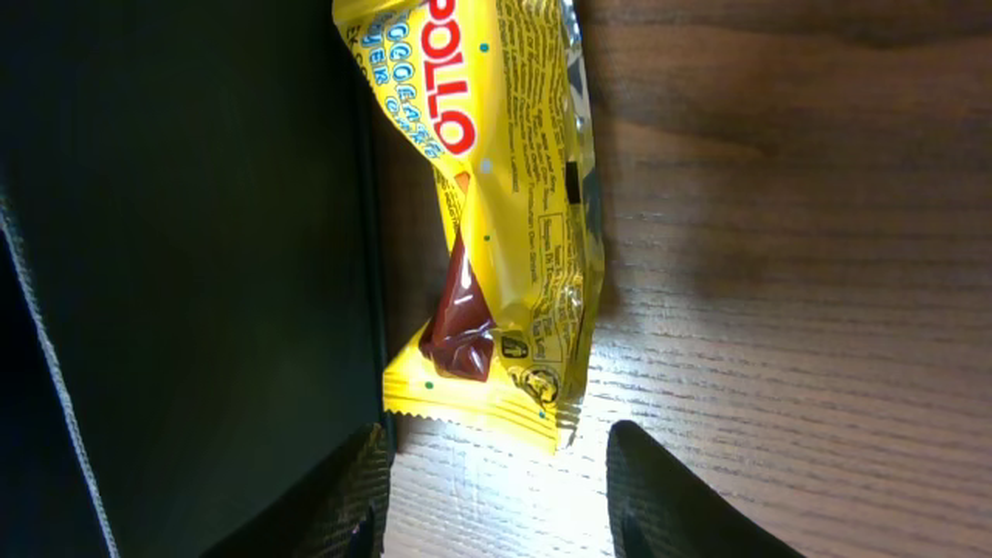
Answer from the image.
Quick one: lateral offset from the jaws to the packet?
left by 4mm
